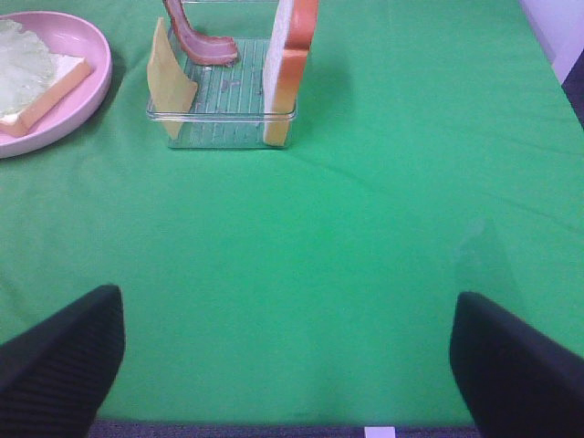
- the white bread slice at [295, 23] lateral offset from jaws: 0.3 in right.
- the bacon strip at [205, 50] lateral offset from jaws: 3.4 in left.
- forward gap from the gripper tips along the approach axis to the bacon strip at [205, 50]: 17.0 in.
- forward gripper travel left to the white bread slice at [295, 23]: 10.5 in.
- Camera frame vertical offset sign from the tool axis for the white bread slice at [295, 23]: Up.
